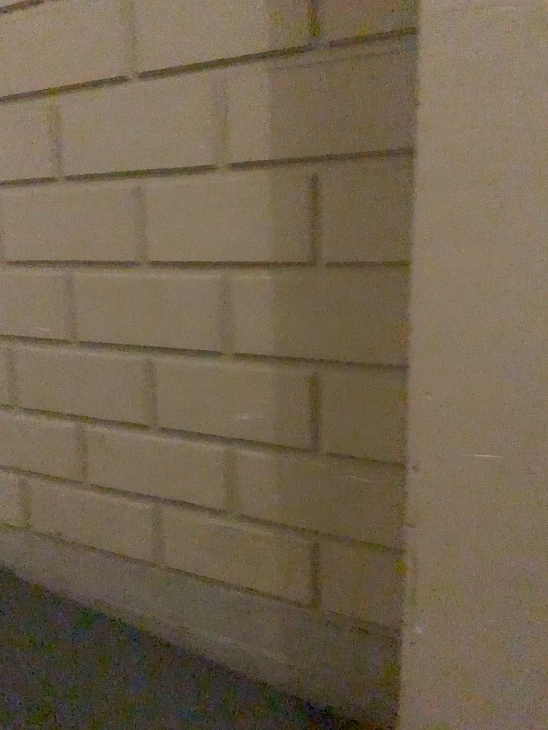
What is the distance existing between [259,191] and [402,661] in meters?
1.31

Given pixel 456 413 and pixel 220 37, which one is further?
pixel 220 37

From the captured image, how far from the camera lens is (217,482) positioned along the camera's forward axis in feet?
6.67

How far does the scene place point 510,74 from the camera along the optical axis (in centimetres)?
112

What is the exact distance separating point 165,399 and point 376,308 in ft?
2.68

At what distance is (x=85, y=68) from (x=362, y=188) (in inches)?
41.0

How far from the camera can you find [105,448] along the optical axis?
88.3 inches

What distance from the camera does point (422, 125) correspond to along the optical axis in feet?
3.99

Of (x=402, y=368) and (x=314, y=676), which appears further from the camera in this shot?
(x=314, y=676)

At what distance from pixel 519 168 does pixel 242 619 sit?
1.68 metres

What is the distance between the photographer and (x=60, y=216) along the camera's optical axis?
2143mm

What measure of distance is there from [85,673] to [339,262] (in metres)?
1.58

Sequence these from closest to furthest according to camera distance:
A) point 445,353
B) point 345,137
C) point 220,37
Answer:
point 445,353 < point 345,137 < point 220,37

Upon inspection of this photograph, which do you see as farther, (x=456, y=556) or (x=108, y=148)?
(x=108, y=148)

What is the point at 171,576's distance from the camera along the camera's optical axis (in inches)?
87.0

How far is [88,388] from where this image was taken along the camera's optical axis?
2.23 meters

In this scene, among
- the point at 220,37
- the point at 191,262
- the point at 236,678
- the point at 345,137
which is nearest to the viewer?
the point at 345,137

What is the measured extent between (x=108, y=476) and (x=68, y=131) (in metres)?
1.23

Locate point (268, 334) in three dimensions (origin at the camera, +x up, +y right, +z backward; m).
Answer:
(0.07, -0.01, -1.84)

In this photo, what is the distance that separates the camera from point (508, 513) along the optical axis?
1273 mm

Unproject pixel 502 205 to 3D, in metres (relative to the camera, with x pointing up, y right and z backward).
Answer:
(0.29, 0.44, -1.17)

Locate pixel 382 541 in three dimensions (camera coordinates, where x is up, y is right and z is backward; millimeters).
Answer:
(-545, 323, -1785)

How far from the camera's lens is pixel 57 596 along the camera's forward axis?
239 centimetres
